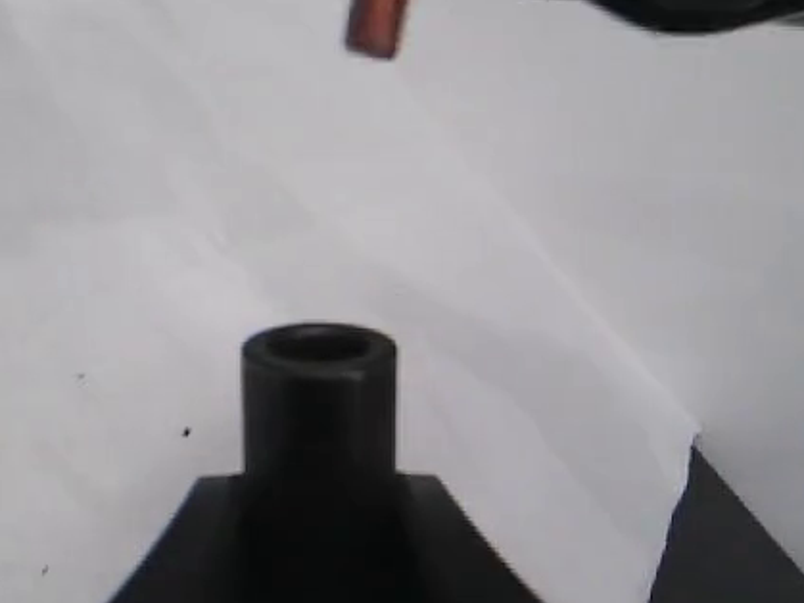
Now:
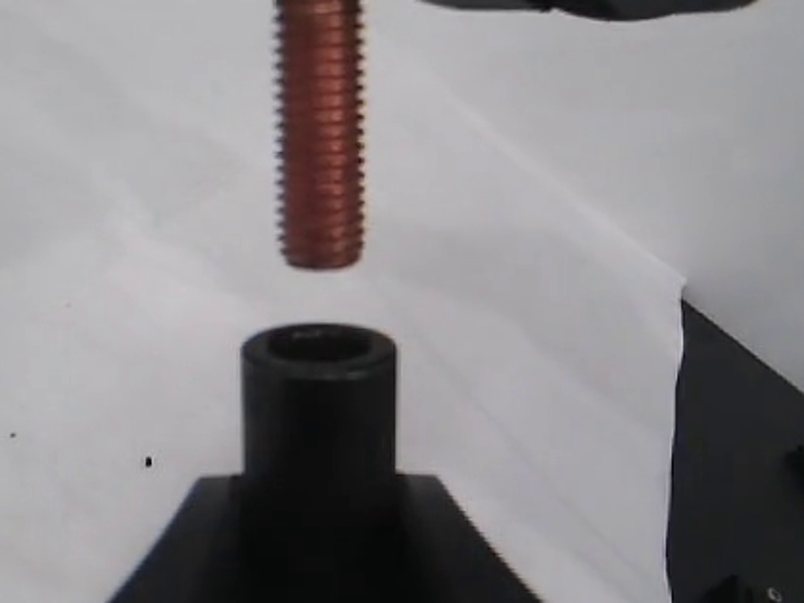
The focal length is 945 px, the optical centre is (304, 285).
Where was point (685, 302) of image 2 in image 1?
[696, 449]
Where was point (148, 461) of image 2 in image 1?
[187, 432]
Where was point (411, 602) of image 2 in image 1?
on the gripper
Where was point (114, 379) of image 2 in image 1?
[172, 360]
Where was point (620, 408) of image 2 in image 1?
[613, 518]
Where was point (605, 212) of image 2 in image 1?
[632, 346]
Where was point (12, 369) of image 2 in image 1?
[92, 328]
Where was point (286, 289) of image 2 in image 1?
hidden
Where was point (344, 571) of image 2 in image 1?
moved
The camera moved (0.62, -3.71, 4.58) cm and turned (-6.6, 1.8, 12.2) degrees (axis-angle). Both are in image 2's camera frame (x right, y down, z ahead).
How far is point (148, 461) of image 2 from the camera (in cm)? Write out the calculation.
In image 1: (187, 432)
Lens distortion: small
Without the rotation = (187, 432) rotated by (6.6, -1.8, -12.2) degrees = (181, 347)
Disparity in y = 347 - 461 = -114 px
Pixels from centre = 347 - 285 = 62 px
Depth = (focal length * move down - pixels from centre * move ahead) / disparity = (945 * (-3.71) - 62 * 4.58) / (-114) = (-3505.95 - 283.96) / (-114) = -3789.91 / (-114) = 33.2 cm
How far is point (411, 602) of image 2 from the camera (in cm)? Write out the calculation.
In image 1: it moves with the camera, so can't triangulate
Depth: about 9.6 cm
